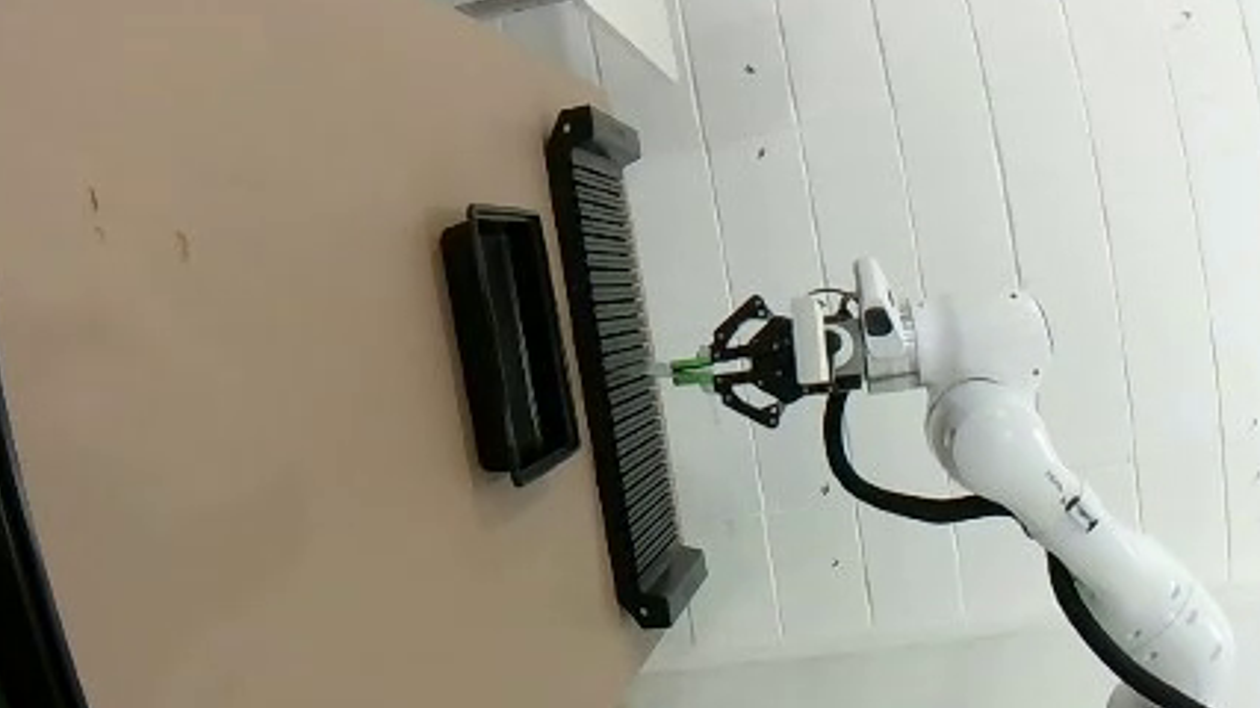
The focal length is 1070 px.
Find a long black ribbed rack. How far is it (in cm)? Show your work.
Location: (659, 570)
Endpoints: (584, 106), (666, 625)
Span in pixels = √((666 - 584)² + (625 - 106)²) = 525 px
Actual span ≈ 47.3 cm
Distance = focal length · actual span / span in pixels = 1070 · 47.3 / 525 = 96.4 cm
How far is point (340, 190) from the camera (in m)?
0.56
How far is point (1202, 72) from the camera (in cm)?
177.5
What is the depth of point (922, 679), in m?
2.09
